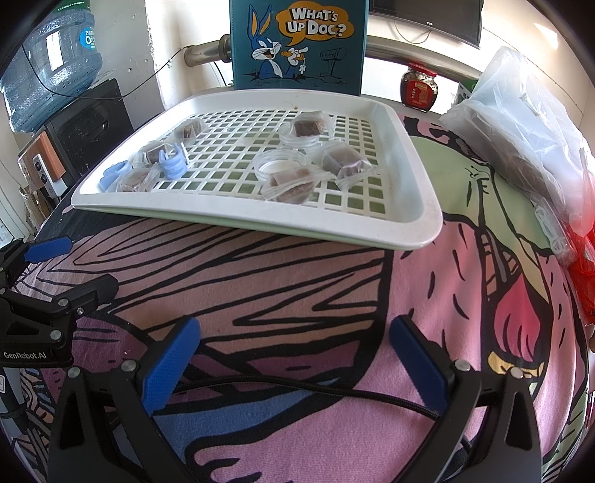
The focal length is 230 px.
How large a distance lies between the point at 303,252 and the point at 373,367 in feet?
0.252

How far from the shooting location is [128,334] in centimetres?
10.3

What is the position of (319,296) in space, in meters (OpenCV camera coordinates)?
(0.013, 0.024, 0.121)

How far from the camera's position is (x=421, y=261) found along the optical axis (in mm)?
132

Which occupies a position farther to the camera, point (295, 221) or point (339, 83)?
point (339, 83)

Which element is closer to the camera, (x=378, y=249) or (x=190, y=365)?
(x=190, y=365)

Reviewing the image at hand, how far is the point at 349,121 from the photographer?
0.790 feet

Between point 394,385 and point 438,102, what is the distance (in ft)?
1.833

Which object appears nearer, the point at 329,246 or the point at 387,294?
the point at 387,294

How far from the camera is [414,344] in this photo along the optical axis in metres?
0.080

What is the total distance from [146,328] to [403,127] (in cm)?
26.9

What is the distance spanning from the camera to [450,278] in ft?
0.404

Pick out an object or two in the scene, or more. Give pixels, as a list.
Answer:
- black cable (316, 388)

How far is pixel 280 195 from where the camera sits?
114 millimetres

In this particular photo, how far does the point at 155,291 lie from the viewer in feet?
0.400

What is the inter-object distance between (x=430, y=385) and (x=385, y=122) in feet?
0.803

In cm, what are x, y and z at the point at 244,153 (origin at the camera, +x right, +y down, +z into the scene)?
(-4.6, -8.8, 19.0)

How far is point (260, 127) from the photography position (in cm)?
22.7
